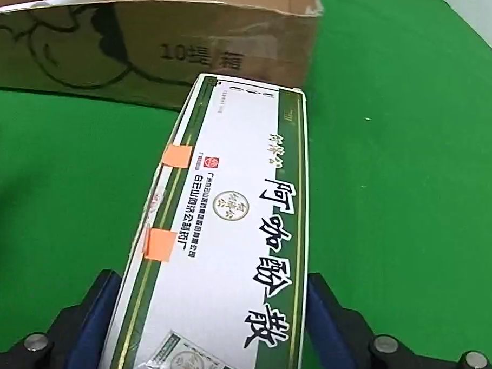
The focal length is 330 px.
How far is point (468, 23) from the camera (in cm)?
52.7
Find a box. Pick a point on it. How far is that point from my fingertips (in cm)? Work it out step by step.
Where the fingertips would meet: pixel (213, 279), depth ≈ 12.9 cm
Box: pixel (199, 366), depth ≈ 8.7 cm
Forward = object depth - fingertip depth = 8.7 - 12.9 = -4.2 cm
Right of the fingertips ≈ -0.4 cm
Down from the fingertips ≈ 1.5 cm
Distance = sqrt(forward^2 + right^2 + down^2) = sqrt((-4.2)^2 + (-0.4)^2 + 1.5^2) = 4.5 cm
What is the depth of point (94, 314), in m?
0.088
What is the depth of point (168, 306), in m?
0.098
